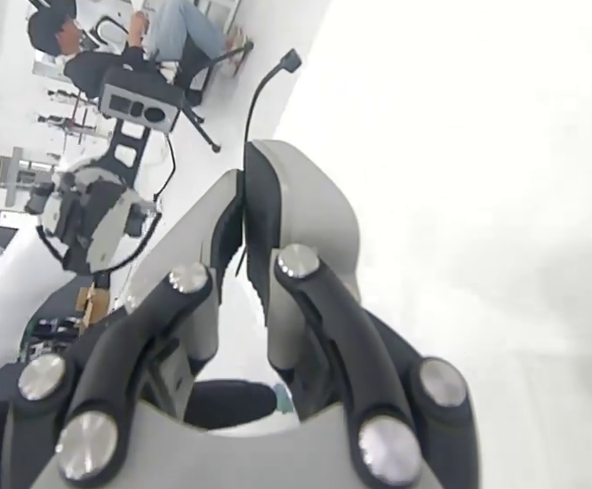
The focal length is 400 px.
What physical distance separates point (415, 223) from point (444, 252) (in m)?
0.04

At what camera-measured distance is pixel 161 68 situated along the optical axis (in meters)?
1.98

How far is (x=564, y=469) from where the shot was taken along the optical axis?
271 millimetres

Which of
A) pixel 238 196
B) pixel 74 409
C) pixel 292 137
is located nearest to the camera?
pixel 74 409

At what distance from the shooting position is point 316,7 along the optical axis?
166.0 cm

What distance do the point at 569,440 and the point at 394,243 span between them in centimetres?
16.2

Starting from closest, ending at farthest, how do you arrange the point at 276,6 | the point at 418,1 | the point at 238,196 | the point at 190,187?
the point at 238,196
the point at 418,1
the point at 276,6
the point at 190,187

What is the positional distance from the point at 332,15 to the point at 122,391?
20.02 inches

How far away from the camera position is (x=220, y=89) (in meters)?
2.46

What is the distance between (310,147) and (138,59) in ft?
6.11

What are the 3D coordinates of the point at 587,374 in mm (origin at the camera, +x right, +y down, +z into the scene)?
(156, 66, 261)

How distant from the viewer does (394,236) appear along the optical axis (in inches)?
14.68

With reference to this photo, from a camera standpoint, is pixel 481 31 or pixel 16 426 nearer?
pixel 16 426

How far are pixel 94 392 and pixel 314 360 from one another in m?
0.04

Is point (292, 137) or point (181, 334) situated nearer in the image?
point (181, 334)

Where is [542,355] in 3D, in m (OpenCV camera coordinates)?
(0.144, 0.061, 0.279)

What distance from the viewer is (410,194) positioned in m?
0.36

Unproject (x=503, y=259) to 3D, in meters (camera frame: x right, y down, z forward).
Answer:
(0.137, 0.005, 0.297)

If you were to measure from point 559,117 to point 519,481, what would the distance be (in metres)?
0.22

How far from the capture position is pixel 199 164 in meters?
2.60

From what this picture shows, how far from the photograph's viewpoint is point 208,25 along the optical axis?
1989 millimetres

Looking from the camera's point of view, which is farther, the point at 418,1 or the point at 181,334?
the point at 418,1

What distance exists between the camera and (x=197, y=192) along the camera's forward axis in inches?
101.42
